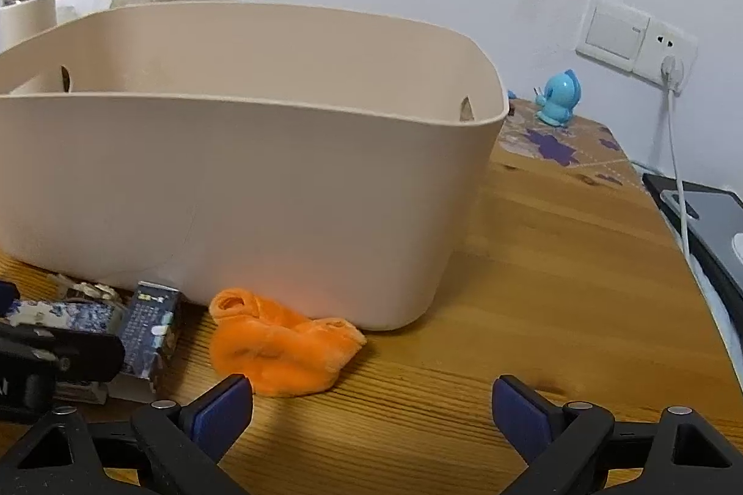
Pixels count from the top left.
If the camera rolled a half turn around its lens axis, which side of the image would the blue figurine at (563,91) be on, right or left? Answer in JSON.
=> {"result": "left"}
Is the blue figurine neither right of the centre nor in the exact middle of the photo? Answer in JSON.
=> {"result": "no"}
